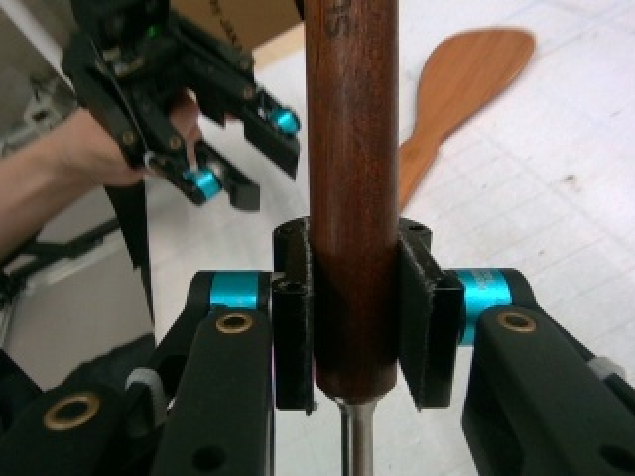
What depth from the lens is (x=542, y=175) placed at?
24.7cm

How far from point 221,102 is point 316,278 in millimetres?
187

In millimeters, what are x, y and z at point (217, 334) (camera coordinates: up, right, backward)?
(-14, -15, -63)

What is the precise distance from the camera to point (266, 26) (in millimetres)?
1829

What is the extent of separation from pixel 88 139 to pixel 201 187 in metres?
0.131

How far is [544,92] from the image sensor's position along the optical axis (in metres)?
0.288

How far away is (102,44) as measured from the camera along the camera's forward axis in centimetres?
21.7

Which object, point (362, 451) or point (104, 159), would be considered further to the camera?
point (104, 159)

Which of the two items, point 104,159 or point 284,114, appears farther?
point 104,159

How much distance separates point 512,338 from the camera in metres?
0.064

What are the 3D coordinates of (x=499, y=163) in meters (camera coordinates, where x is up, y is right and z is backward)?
(0.045, 0.109, -0.263)

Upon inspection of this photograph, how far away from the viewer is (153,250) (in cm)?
32.8

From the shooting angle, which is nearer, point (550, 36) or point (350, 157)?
point (350, 157)

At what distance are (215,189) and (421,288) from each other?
0.150m

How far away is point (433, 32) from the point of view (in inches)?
15.07

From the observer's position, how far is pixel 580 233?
0.713 feet

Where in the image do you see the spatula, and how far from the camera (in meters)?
[463,74], 0.320 meters

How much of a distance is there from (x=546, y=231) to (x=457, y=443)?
116 millimetres
